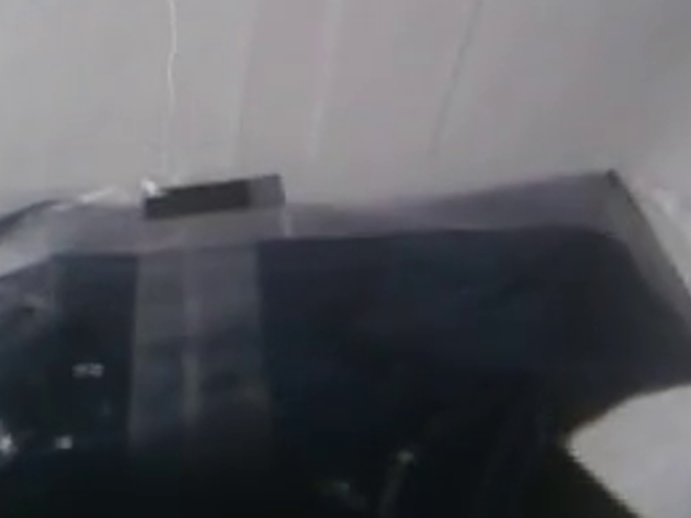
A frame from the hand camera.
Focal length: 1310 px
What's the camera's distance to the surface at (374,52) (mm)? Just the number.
582
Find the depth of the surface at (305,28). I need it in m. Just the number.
0.596
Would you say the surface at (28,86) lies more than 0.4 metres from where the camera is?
yes
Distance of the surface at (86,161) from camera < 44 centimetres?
no
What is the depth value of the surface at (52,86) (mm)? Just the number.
685
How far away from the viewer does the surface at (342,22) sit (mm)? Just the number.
585
